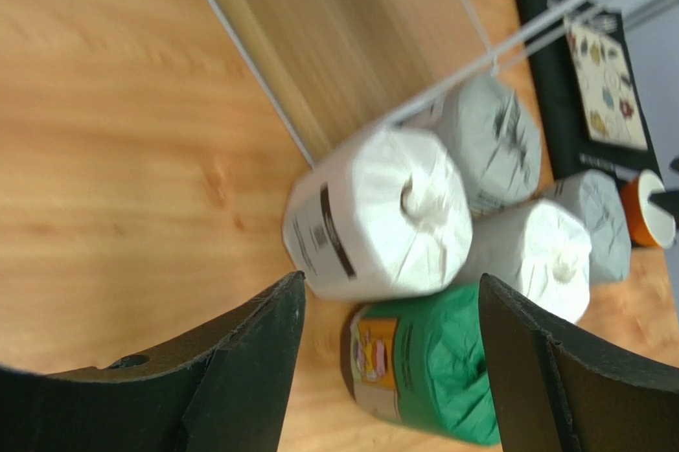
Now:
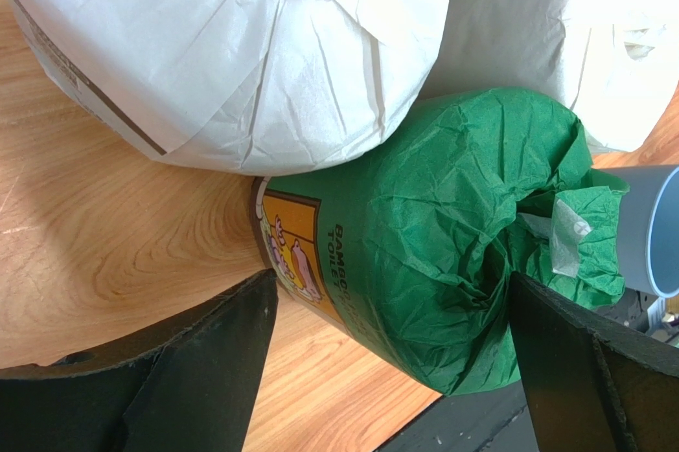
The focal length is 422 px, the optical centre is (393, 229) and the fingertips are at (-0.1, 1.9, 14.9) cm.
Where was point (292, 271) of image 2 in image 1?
[368, 360]
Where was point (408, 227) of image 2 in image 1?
[446, 327]
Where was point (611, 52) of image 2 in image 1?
[545, 277]
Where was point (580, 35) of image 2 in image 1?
[528, 266]
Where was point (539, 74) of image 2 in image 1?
[510, 280]
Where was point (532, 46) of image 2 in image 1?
[507, 266]
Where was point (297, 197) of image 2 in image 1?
[387, 317]
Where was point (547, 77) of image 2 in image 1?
[514, 282]
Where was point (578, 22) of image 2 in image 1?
[528, 260]
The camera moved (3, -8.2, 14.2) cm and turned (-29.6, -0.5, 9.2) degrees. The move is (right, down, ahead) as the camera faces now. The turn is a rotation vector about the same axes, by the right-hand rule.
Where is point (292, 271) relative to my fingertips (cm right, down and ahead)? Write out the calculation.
In image 1: (368, 360)
Lens distortion: small
With the camera's turn undone = (368, 360) rotated by (29.6, 0.5, -9.2) degrees = (375, 139)
Parallax in y = 139 − 271 = -132 px
Pixels from centre = 139 − 229 = -90 px
Depth = (focal length × move down − pixels from centre × move ahead) / parallax = (422 × (-8.2) − (-90) × 14.2) / (-132) = (-3460.4 − (-1278)) / (-132) = -2182.4 / (-132) = 16.5 cm
Right of the camera = (x − centre x) × depth / focal length = (292 − 393) × 16.5 / 422 = -3.9 cm
Down from the camera = (y − centre y) × depth / focal length = (271 − 229) × 16.5 / 422 = 1.6 cm
Offset = (right, down, depth) − fingertips = (-3.9, 1.6, 16.5) − (-0.1, 1.9, 14.9) = (-3.8, -0.3, 1.6) cm
Would the fingertips close on that exact spot? maybe
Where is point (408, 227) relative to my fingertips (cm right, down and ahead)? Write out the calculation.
In image 1: (446, 327)
Lens distortion: small
With the camera's turn undone = (446, 327) rotated by (29.6, 0.5, -9.2) degrees = (448, 94)
Parallax in y = 94 − 227 = -133 px
Pixels from centre = 94 − 229 = -135 px
Depth = (focal length × move down − pixels from centre × move ahead) / parallax = (422 × (-8.2) − (-135) × 14.2) / (-133) = (-3460.4 − (-1917)) / (-133) = -1543.4 / (-133) = 11.6 cm
Right of the camera = (x − centre x) × depth / focal length = (408 − 393) × 11.6 / 422 = 0.4 cm
Down from the camera = (y − centre y) × depth / focal length = (227 − 229) × 11.6 / 422 = -0.1 cm
Offset = (right, down, depth) − fingertips = (0.4, -0.1, 11.6) − (-0.1, 1.9, 14.9) = (0.5, -2.0, -3.3) cm
Would the fingertips close on that exact spot? no
